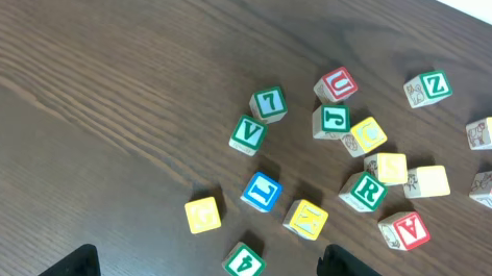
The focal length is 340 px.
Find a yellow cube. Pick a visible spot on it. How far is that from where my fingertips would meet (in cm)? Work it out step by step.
Where the fingertips would meet: at (203, 264), depth ≈ 9.5 cm
Yellow cube: at (202, 217), depth ≈ 33.0 cm
Forward = object depth − fingertip depth = 33.0 − 9.5 = 23.5 cm
Right of the fingertips ≈ -0.3 cm
Down from the fingertips ≈ 3.6 cm
Total distance = √(forward² + right² + down²) = √(23.5² + (-0.3)² + 3.6²) = 23.8 cm
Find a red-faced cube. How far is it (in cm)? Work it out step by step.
Location: (335, 88)
Opposite edges: (326, 74), (342, 99)
Size in the image = √((342 − 326)² + (99 − 74)²) = 30 px
True size ≈ 3.2 cm
Distance = focal length × true size ÷ size in the image = 340 × 3.2 ÷ 30 = 36.3 cm
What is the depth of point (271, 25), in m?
0.410
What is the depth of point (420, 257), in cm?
35.4
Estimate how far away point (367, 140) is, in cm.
35.0
